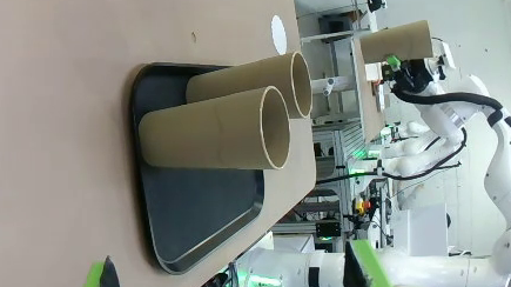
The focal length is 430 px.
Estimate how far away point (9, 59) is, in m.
0.331
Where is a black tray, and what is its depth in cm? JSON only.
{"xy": [194, 207], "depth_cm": 57.0}
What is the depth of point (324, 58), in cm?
456.9
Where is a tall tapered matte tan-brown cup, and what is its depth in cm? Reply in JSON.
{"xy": [239, 131], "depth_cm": 41.0}
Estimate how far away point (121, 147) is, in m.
0.454
